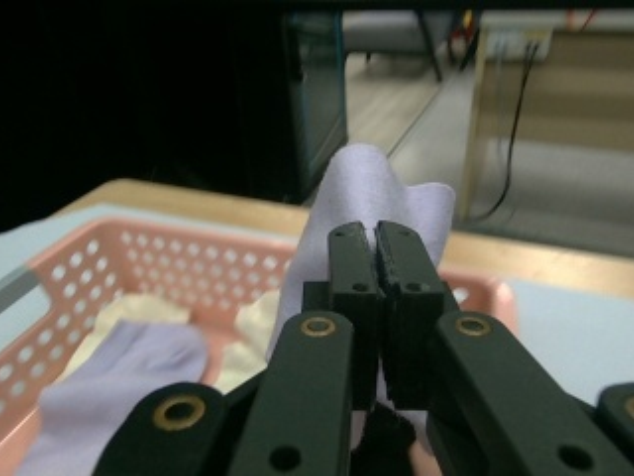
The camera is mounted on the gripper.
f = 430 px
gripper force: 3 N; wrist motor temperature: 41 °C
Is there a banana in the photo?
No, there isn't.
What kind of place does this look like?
An indoor room, like an office or lab
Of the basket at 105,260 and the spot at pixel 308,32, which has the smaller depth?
The basket at 105,260.
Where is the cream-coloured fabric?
In the pink basket
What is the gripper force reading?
The gripper force reading is 3 N.
